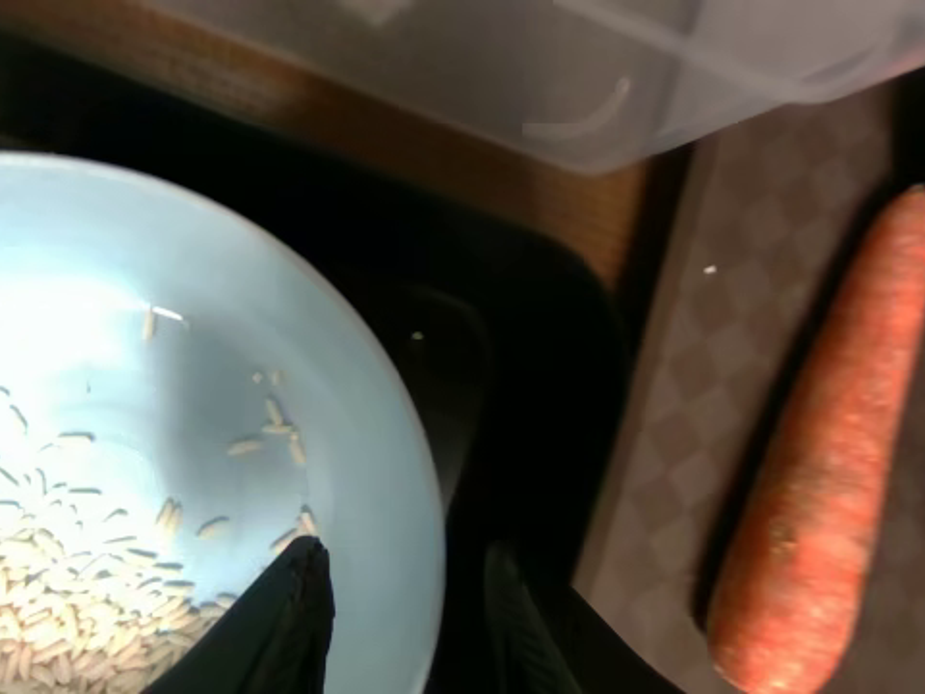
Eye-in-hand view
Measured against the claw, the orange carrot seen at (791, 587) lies right.
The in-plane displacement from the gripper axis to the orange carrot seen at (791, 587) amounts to 9 cm right and 4 cm down.
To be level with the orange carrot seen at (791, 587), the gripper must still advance 3 cm.
